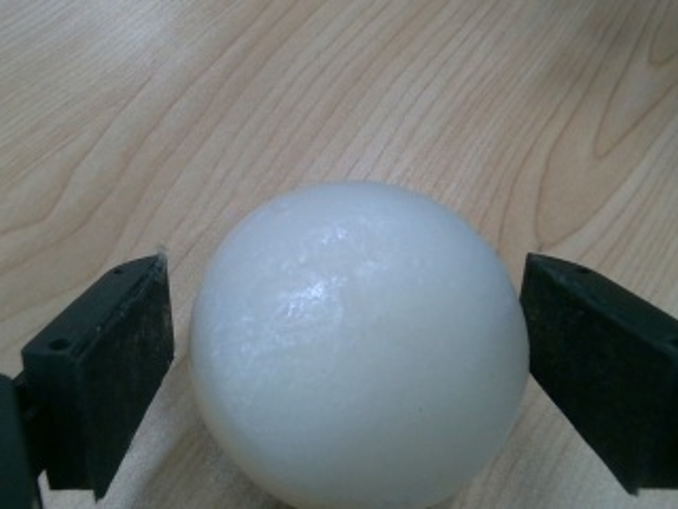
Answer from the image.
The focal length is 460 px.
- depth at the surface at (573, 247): 5.3 inches
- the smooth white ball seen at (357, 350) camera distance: 3.1 inches
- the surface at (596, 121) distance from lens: 6.1 inches
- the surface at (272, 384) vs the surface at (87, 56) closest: The surface at (272, 384)
